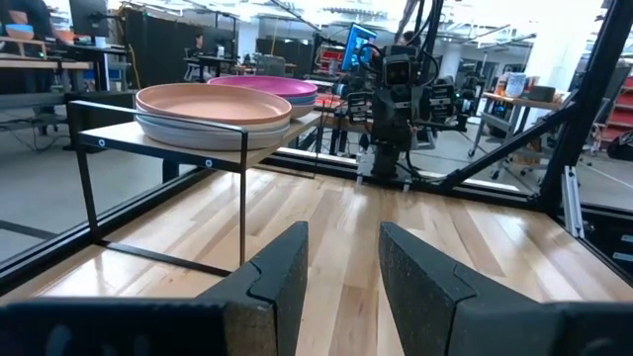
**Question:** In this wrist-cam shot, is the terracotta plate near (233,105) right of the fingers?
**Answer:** no

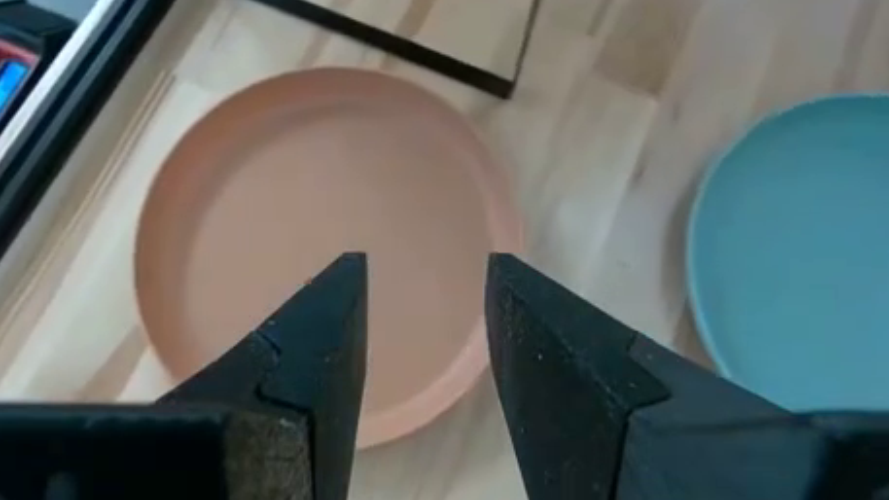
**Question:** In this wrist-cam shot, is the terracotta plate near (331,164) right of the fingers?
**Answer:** no

